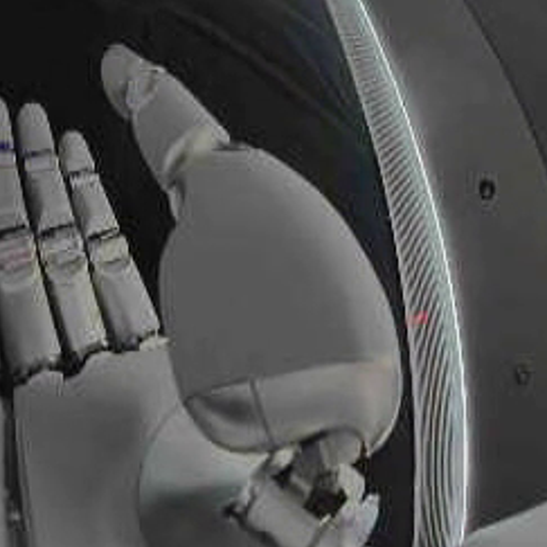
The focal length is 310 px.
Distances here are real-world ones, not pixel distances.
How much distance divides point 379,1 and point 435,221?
121.2cm

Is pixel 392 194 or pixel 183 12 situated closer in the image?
pixel 183 12

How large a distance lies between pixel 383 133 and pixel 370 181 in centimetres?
31.5

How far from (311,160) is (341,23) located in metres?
1.37

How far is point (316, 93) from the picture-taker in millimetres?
1392

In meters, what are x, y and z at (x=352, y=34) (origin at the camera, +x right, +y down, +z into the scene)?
(0.643, -1.264, 1.872)

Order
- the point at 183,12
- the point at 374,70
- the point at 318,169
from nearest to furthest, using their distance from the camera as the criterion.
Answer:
1. the point at 183,12
2. the point at 318,169
3. the point at 374,70

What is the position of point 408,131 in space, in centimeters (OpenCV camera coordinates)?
(77.9, -56.3, 158.0)

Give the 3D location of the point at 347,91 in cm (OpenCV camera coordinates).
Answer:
(49.6, -83.9, 172.1)

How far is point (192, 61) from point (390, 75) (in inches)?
52.81

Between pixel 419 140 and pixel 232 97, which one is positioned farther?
pixel 419 140

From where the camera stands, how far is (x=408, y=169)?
1572 mm

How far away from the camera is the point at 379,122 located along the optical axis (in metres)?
1.72

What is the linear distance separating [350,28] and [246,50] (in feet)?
4.13

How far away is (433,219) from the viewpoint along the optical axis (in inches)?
58.28

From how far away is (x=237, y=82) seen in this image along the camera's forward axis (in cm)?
97.3

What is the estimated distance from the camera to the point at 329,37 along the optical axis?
181.2 cm

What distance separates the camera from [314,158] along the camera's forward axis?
122.1cm

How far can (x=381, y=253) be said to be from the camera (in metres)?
1.45

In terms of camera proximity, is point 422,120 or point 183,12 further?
point 422,120

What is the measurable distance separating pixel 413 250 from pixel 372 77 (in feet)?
2.94

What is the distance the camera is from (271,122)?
1066 mm

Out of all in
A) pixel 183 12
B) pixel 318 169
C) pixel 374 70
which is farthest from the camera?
pixel 374 70
